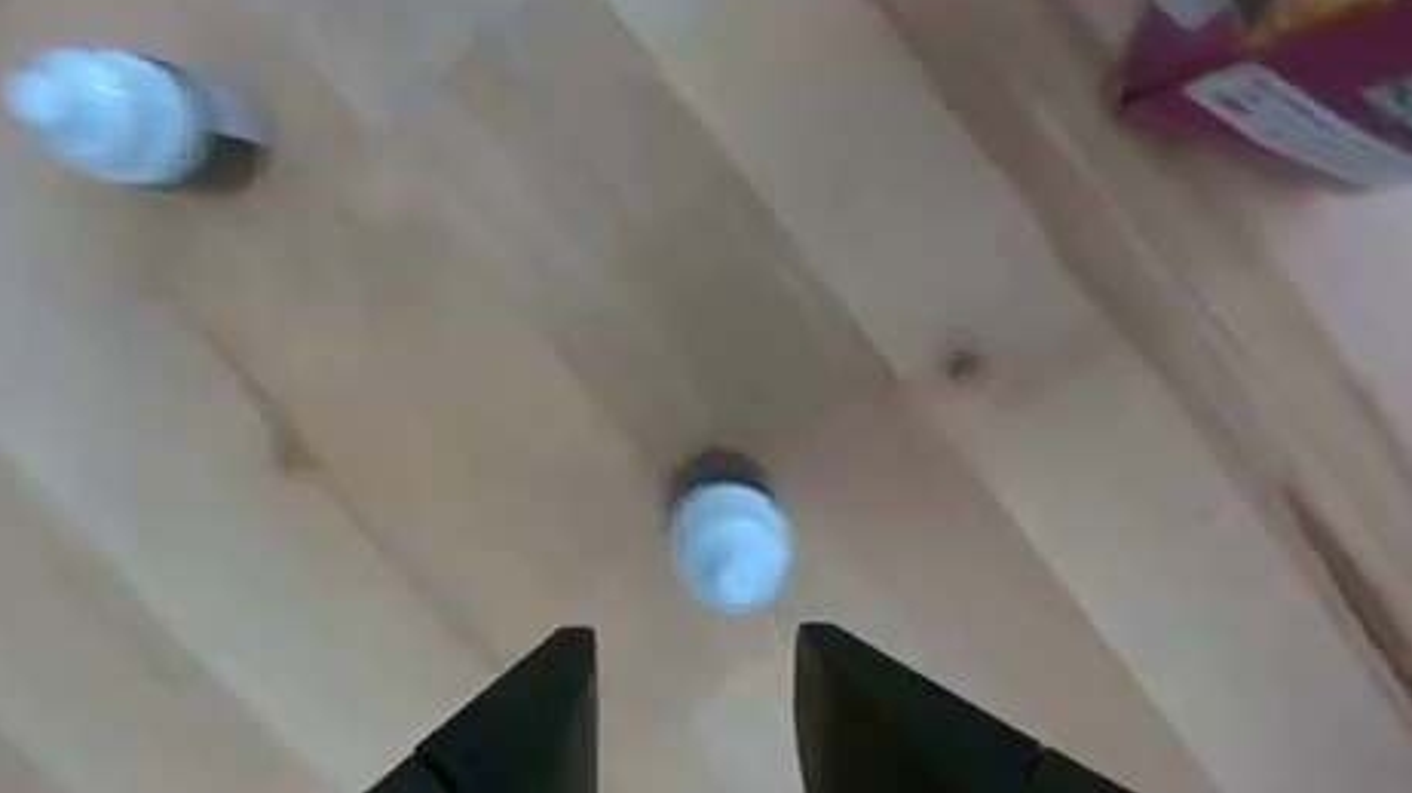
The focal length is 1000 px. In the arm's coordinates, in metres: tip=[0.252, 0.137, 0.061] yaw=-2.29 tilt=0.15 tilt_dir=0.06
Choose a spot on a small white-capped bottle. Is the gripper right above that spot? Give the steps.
Small white-capped bottle: at (727, 540)
Where the gripper would land: (721, 587)
Error right in the image: about 0.001 m
Error up in the image: about 0.006 m
Image right, in the arm's axes = (cos(yaw), sin(yaw)) = (cos(-2.29), sin(-2.29)) = (-0.659, -0.752)
Image up, in the arm's axes = (-sin(yaw), cos(yaw)) = (0.752, -0.659)
Move = error right * image right + error up * image up = 0.001 * (-0.659, -0.752) + 0.006 * (0.752, -0.659) = (0.004, -0.005) m
Target = tip + move = (0.252, 0.137) + (0.004, -0.005) = (0.256, 0.132) m
Length of the move = sqrt(0.004^2 + (-0.005)^2) = 0.006 m
Lined up (within 0.02 m)? 0.006 < 0.02, so yes
